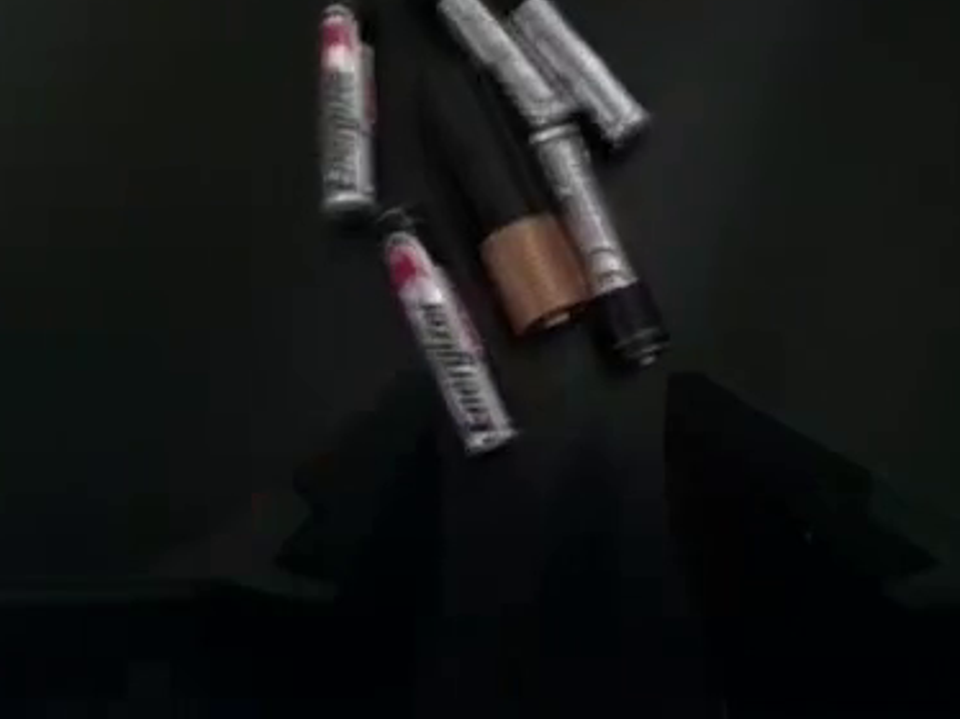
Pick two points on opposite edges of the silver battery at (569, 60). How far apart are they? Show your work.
Actual size ≈ 3.2 cm
Endpoints: (521, 4), (633, 134)
Size in the image = sqrt((633 - 521)^2 + (134 - 4)^2) = 172 px
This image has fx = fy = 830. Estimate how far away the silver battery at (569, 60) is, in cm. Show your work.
Depth = focal length * actual size / size in the image = 830 * 3.2 / 172 = 15.4 cm
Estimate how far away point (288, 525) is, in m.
0.067
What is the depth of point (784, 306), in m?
0.145
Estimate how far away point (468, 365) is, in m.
0.133
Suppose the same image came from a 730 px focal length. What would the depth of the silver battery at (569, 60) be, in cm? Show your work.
Depth = focal length * actual size / size in the image = 730 * 3.2 / 172 = 13.6 cm
